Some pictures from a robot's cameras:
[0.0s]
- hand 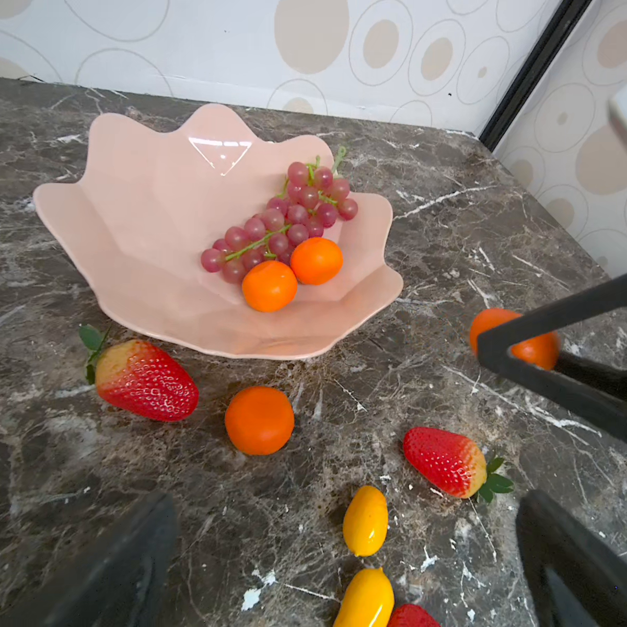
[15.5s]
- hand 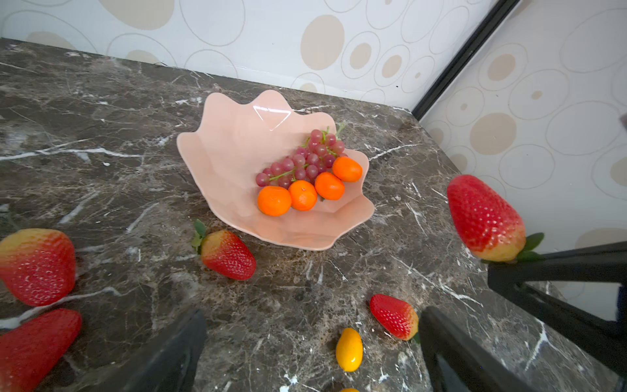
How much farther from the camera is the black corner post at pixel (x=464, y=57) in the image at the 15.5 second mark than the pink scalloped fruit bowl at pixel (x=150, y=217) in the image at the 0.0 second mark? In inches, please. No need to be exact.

13

